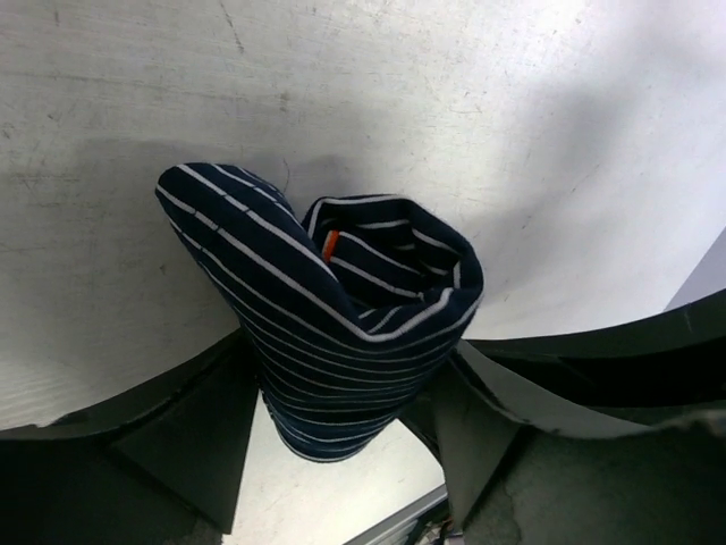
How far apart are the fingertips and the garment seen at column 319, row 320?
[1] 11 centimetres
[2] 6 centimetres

2

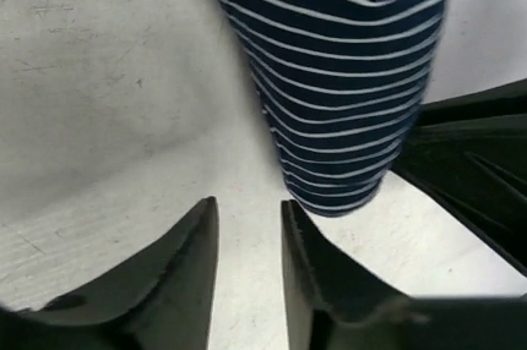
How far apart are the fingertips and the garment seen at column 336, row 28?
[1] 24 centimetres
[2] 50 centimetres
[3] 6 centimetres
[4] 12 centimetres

3

